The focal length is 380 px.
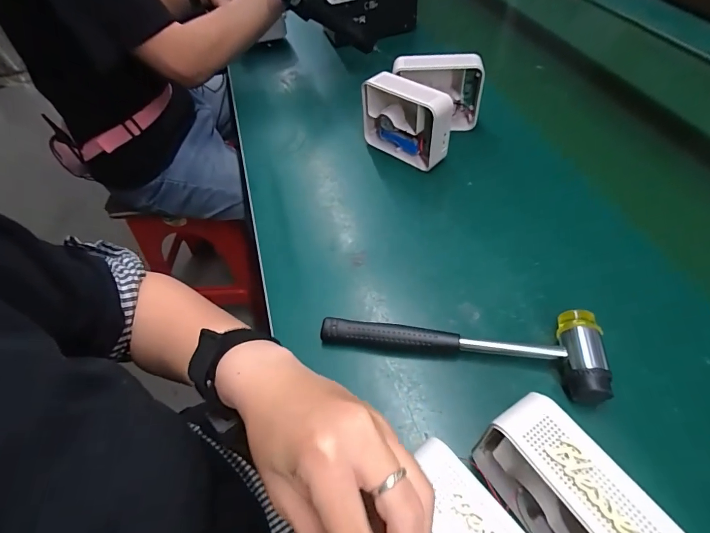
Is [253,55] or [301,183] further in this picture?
[253,55]

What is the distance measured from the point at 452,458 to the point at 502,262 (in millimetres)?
268

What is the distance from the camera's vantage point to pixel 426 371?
1.191 ft

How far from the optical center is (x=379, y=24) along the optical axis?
0.81m

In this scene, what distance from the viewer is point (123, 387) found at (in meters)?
0.22

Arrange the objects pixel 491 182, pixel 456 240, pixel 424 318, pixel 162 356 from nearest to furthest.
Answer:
1. pixel 162 356
2. pixel 424 318
3. pixel 456 240
4. pixel 491 182

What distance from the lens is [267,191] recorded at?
53.4 centimetres

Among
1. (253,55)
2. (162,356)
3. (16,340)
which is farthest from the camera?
(253,55)

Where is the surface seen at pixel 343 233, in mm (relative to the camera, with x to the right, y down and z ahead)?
(-14, -42, 485)

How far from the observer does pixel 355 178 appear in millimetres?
545

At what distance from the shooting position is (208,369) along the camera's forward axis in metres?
0.25

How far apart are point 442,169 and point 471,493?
43.1cm

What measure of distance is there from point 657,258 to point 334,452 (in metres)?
0.47

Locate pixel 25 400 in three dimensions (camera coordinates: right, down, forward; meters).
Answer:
(-0.144, 0.059, 0.168)

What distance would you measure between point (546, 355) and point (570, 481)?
0.473 ft

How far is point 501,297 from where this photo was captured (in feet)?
1.35

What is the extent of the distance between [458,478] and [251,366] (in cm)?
14.1

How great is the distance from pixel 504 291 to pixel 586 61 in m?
0.62

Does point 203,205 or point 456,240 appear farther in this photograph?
point 203,205

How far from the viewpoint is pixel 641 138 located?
569 millimetres

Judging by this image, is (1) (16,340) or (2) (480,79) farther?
(2) (480,79)

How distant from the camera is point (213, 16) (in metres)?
0.67

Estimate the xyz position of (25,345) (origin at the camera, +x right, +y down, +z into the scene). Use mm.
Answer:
(-154, 37, 179)
